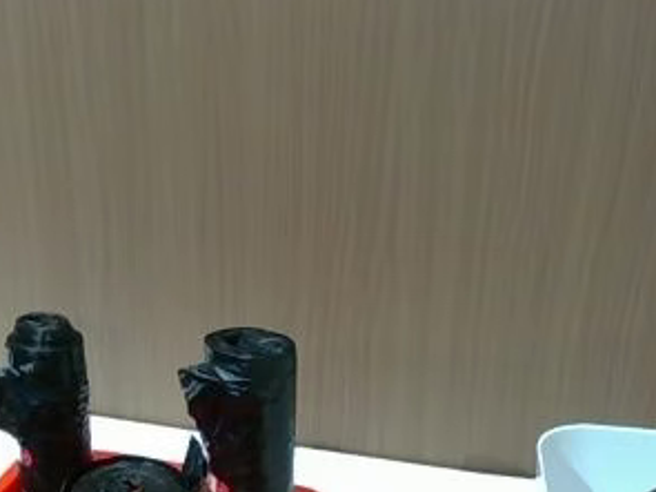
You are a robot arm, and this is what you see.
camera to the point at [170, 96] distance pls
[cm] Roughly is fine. Around 59 cm.
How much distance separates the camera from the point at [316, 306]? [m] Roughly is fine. Around 0.62 m.
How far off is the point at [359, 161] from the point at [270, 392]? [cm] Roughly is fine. I'd say 22 cm.
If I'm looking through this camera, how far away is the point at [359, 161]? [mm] Approximately 580 mm.
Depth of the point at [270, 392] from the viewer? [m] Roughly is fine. Its depth is about 0.40 m.
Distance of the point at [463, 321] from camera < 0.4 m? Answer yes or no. no
